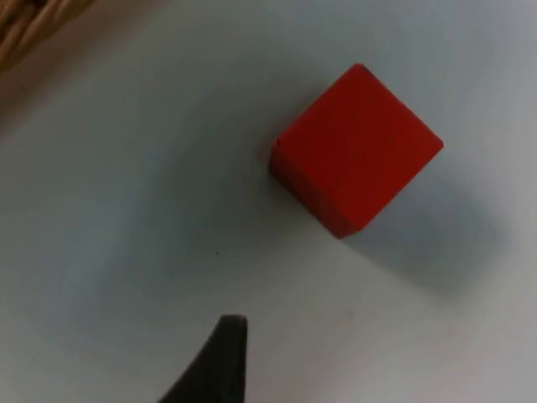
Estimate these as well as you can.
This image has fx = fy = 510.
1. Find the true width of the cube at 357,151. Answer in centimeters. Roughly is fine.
Around 6 cm, I'd say.
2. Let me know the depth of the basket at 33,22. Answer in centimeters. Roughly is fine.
Roughly 23 cm from the viewpoint.
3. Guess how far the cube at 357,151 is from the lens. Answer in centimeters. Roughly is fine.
Estimated at 20 cm.
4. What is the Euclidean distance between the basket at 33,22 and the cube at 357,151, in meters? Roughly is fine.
roughly 0.15 m
